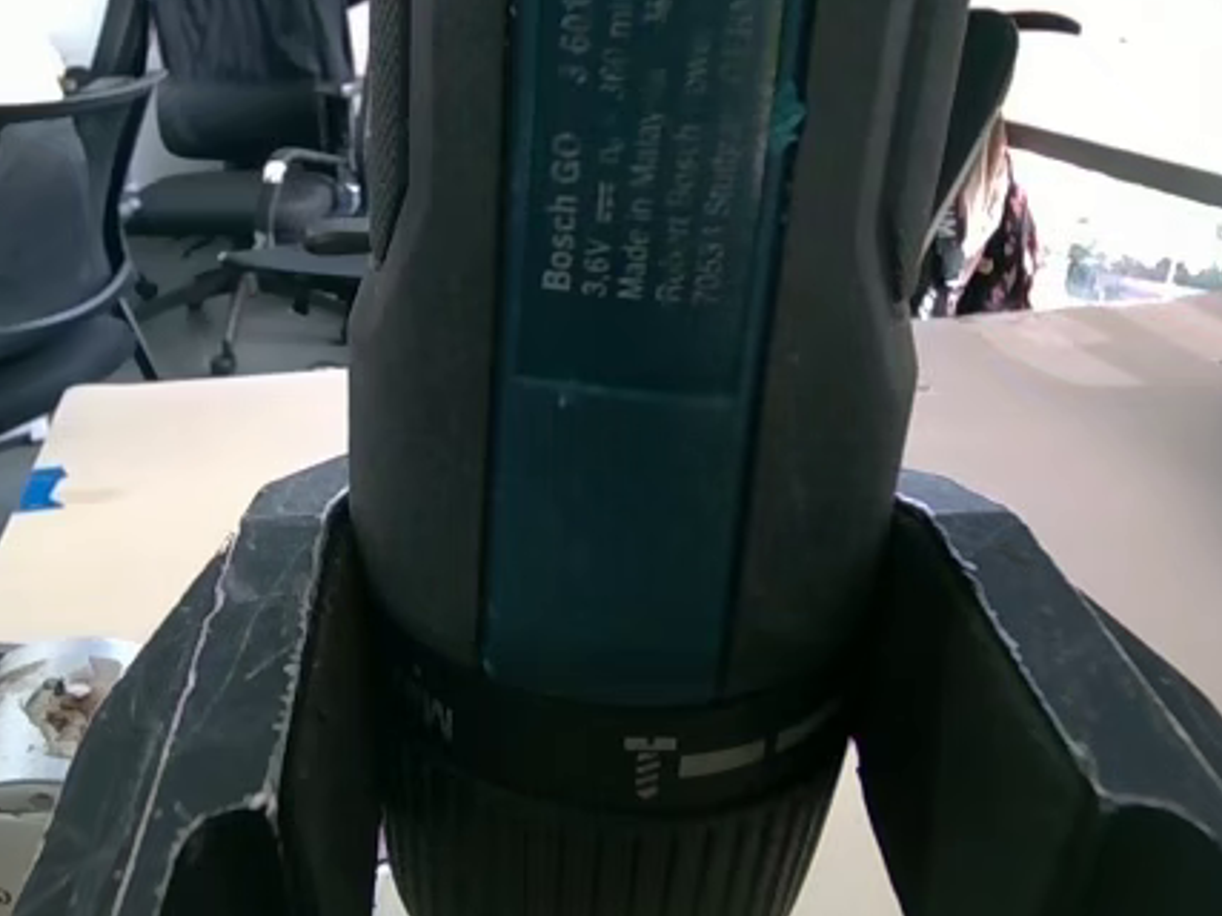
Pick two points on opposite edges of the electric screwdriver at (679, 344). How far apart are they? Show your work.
Real size ≈ 3.4 cm
Edges: (352, 333), (910, 353)
Size in the image = √((910 - 352)² + (353 - 333)²) = 558 px
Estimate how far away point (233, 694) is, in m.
0.06
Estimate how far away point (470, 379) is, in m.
0.06
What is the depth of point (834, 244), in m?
0.06
